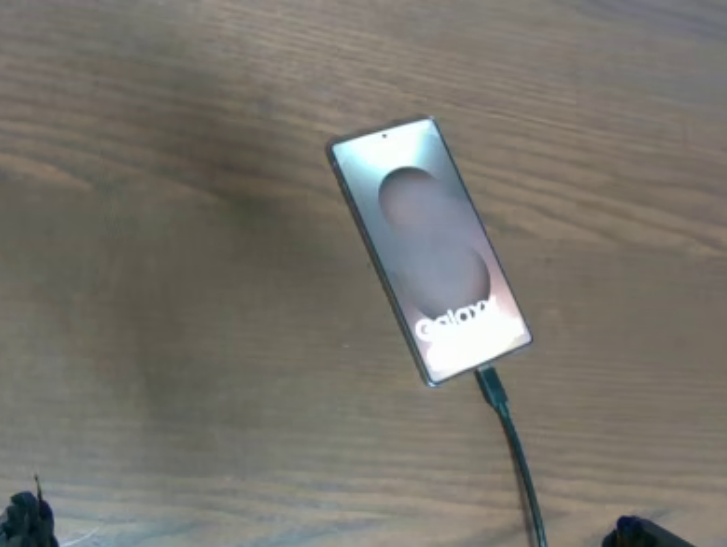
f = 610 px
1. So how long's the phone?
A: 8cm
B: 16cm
B
